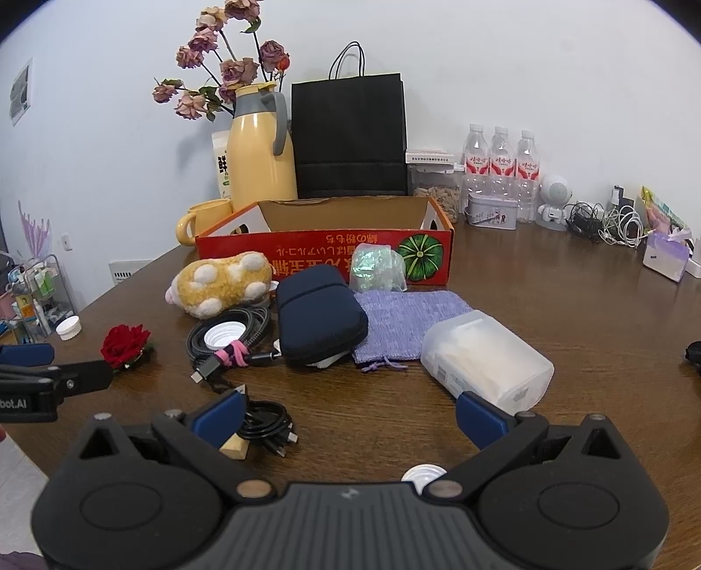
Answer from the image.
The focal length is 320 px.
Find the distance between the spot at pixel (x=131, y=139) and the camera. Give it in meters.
About 0.829 metres.
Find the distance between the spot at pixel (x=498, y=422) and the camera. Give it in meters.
About 0.094 metres.
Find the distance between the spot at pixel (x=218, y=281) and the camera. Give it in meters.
About 0.300 metres.
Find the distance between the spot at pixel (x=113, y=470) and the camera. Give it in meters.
About 0.050 metres.
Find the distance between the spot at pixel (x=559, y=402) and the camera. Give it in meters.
About 0.211 metres.
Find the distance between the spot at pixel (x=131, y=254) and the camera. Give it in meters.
About 1.076 metres.
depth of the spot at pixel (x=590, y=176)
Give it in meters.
About 0.610 metres.
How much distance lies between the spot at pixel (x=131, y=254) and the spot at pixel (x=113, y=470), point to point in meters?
About 1.351 metres.
